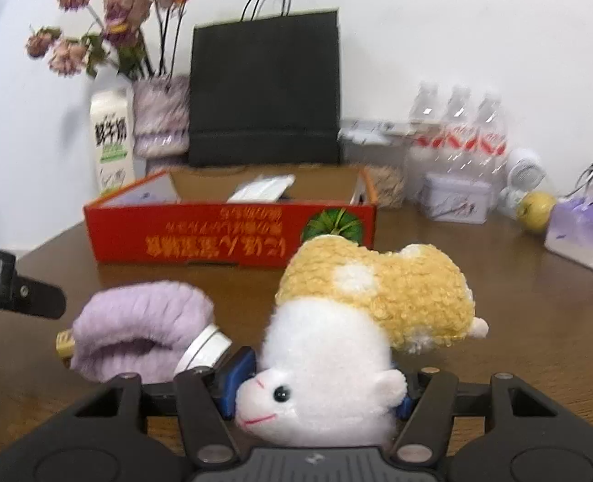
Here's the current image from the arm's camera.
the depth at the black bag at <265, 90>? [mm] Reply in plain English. About 497 millimeters from the camera.
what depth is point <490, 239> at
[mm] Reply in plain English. It's 421 millimeters away.
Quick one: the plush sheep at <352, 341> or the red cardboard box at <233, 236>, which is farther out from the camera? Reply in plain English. I'd go with the red cardboard box.
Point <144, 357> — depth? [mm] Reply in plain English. Its depth is about 168 millimeters.
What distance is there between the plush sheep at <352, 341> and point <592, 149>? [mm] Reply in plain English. Roughly 763 millimeters in a straight line.
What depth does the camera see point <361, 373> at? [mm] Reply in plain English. The camera is 98 millimeters from point <361, 373>.
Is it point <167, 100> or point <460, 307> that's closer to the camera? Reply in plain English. Point <460, 307> is closer to the camera.
